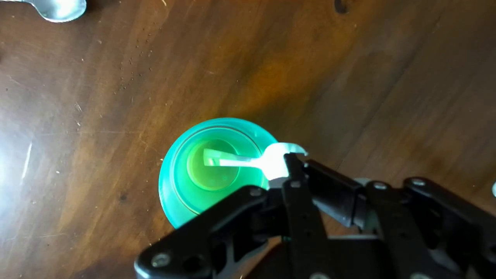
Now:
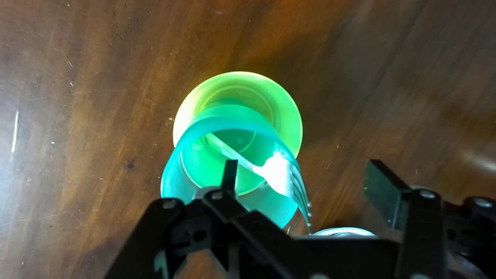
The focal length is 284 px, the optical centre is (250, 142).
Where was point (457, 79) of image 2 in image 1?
[433, 144]
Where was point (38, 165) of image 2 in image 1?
[43, 190]
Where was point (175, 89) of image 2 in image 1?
[167, 134]
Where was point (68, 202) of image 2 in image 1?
[65, 224]
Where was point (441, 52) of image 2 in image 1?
[416, 118]
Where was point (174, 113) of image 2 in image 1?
[165, 154]
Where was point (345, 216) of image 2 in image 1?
hidden
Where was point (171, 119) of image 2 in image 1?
[162, 159]
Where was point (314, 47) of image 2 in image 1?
[295, 106]
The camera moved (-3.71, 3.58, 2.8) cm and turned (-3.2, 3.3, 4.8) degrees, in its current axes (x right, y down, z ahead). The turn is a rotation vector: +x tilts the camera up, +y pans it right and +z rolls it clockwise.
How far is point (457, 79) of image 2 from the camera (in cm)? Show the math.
Match in image 1: (433, 144)
Lens distortion: small
Corrected for the turn = (433, 144) rotated by (3.2, -3.3, -4.8) degrees = (410, 114)
Parallax in x = 410 - 457 = -47 px
Pixels from centre = 410 - 250 = 160 px
Depth = (focal length * move right - pixels from centre * move ahead) / parallax = (284 * (-3.71) - 160 * 2.8) / (-47) = (-1053.64 - 448) / (-47) = -1501.64 / (-47) = 31.9 cm
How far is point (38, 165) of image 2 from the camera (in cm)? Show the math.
Match in image 1: (43, 190)
Lens distortion: small
Corrected for the turn = (43, 190) rotated by (3.2, -3.3, -4.8) degrees = (23, 194)
Parallax in y = 194 - 165 = 29 px
Pixels from centre = 194 - 142 = 52 px
Depth = (focal length * move down - pixels from centre * move ahead) / parallax = (284 * 3.58 - 52 * 2.8) / 29 = (1016.72 - 145.6) / 29 = 871.12 / 29 = 30.0 cm
